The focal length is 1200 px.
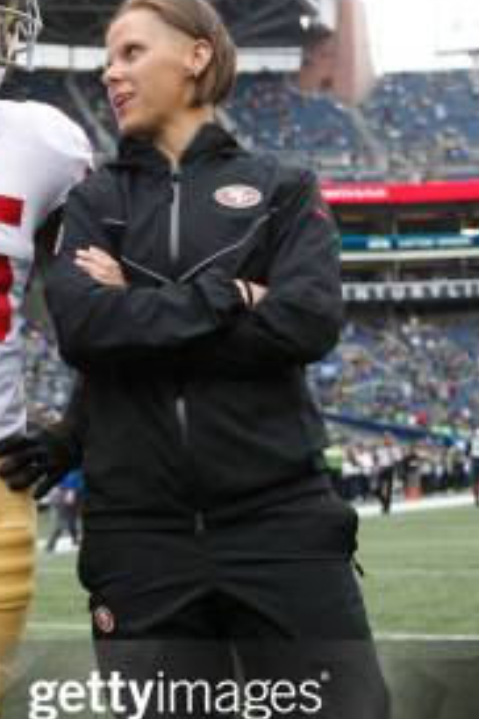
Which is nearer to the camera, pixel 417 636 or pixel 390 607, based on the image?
pixel 417 636

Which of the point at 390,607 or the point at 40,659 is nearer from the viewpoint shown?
the point at 40,659

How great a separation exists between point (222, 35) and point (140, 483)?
0.87m

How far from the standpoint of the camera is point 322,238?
2118 mm

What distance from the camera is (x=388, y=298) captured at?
163 feet

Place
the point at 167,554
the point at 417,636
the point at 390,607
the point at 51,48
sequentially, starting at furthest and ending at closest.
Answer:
1. the point at 51,48
2. the point at 390,607
3. the point at 417,636
4. the point at 167,554

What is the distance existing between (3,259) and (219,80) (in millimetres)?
525

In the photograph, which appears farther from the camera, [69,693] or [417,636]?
[417,636]

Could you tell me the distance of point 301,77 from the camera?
159 ft

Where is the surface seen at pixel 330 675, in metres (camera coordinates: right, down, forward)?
(0.15, 0.54, 2.02)

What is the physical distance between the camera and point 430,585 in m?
9.04

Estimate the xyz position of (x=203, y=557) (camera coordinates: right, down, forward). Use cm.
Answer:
(-6, 34, 202)

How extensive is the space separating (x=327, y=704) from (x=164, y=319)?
27.8 inches

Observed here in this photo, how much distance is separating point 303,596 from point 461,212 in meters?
50.5

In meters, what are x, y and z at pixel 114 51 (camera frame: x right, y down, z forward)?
(-0.23, -0.57, 2.26)

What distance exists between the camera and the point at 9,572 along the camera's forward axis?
86.8 inches

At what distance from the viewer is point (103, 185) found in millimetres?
2196

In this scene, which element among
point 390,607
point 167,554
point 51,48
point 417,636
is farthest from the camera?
point 51,48

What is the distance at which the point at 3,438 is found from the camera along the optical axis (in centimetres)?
222

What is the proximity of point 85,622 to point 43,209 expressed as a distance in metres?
5.17

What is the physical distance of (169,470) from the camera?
2.03 meters

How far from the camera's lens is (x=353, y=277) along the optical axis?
51.6m

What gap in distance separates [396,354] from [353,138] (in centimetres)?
931
